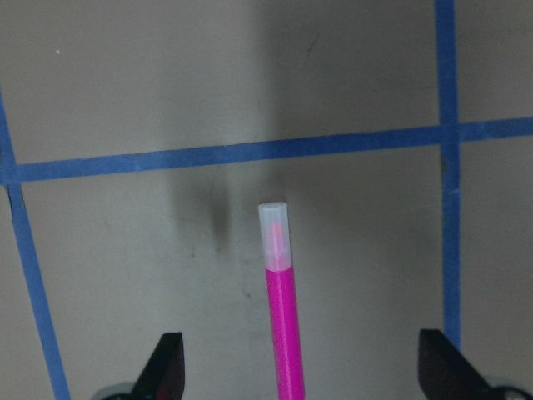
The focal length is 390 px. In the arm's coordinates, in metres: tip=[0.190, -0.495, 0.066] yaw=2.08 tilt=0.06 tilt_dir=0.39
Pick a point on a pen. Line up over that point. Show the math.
Pen: pixel (282, 333)
Spot straight below the gripper: (292, 285)
Offset right in the image ≈ -0.006 m
Offset up in the image ≈ -0.029 m
Image right, in the arm's axes = (cos(yaw), sin(yaw)) = (cos(2.08), sin(2.08)) = (-0.487, 0.873)
Image up, in the arm's axes = (-sin(yaw), cos(yaw)) = (-0.873, -0.487)
Move = offset right × image right + offset up × image up = -0.006 × (-0.487, 0.873) + (-0.029) × (-0.873, -0.487) = (0.028, 0.009) m
New position = tip + move = (0.190, -0.495) + (0.028, 0.009) = (0.218, -0.486) m
Length of the move = √(0.028² + 0.009²) = 0.029 m
Lined up to begin with (within 0.02 m)? 0.029 ≥ 0.02, so no
